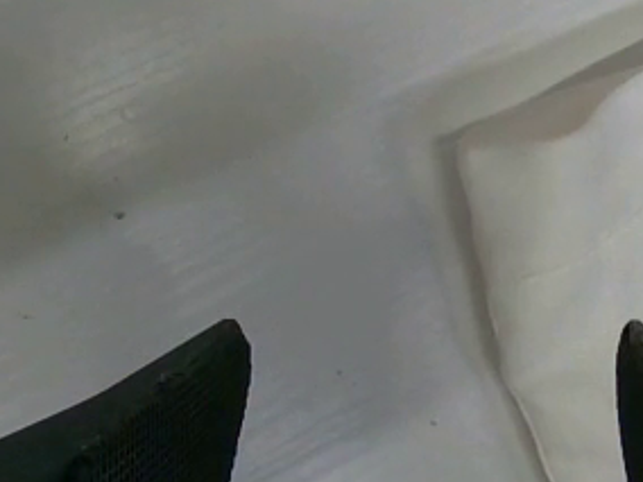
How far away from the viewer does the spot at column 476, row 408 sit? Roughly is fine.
I'd say 228mm.
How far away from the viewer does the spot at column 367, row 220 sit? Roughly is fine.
I'd say 210mm.
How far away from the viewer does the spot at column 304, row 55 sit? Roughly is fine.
I'd say 199mm.
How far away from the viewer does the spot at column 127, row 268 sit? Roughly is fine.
I'd say 195mm.
